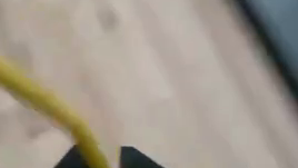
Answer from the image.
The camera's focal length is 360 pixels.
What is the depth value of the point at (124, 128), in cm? Approximately 36 cm.
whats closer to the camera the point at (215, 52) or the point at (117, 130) Closer: the point at (117, 130)
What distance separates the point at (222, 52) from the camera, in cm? Roughly 50 cm from the viewpoint.
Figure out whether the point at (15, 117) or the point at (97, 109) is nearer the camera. The point at (15, 117) sits closer.
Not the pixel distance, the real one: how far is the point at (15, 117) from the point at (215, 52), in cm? Straight line: 28 cm.
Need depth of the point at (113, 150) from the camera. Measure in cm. I'd estimate 34 cm.
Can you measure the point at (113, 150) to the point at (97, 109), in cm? Just about 4 cm.
